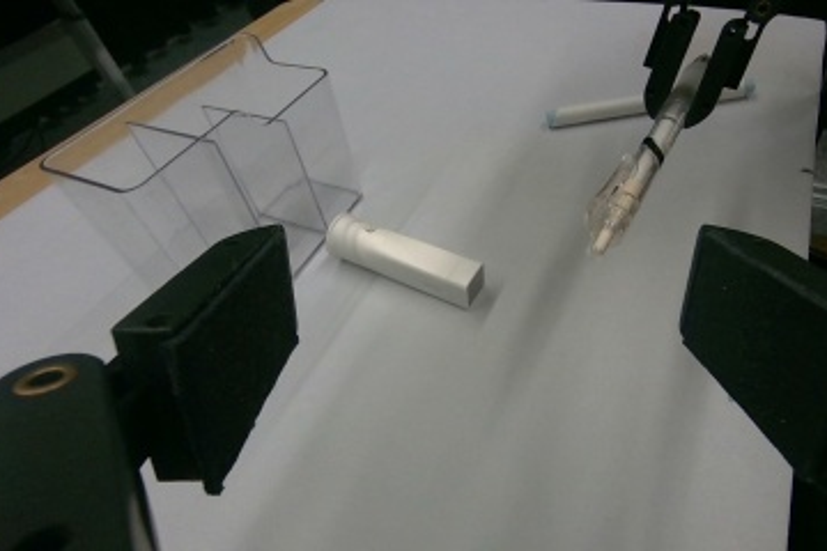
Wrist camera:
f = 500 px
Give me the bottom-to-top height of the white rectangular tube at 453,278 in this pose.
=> It's 2.4 centimeters tall.
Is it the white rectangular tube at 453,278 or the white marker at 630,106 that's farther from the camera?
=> The white marker is more distant.
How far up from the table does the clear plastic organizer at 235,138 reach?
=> It stands 10.1 centimeters high.
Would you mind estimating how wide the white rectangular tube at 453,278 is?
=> Looks like 2.3 centimeters.
